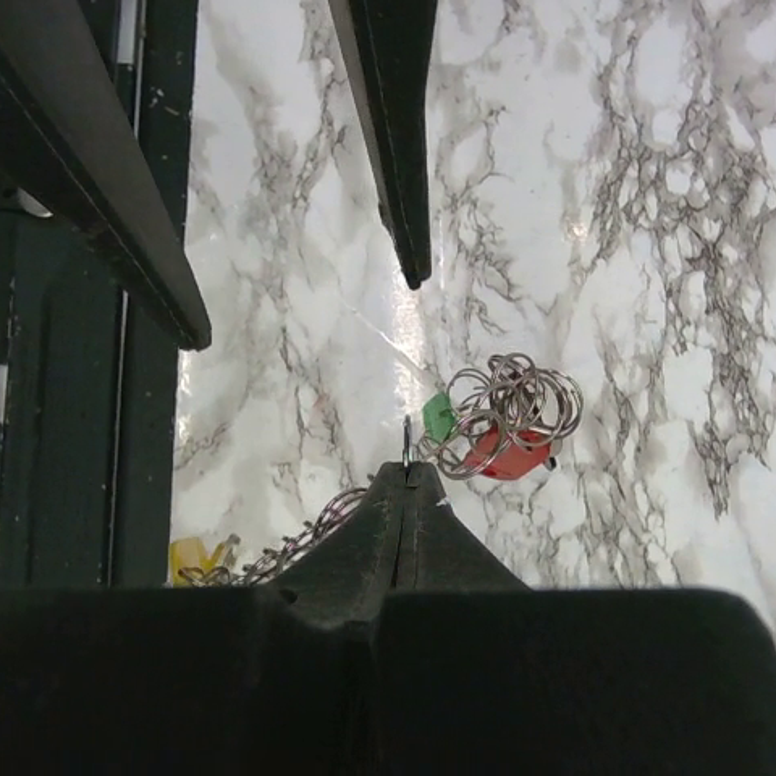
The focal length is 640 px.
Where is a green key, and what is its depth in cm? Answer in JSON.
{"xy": [437, 413], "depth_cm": 43.2}
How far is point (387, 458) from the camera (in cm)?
42.3
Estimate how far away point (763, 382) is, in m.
0.477
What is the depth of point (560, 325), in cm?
45.5
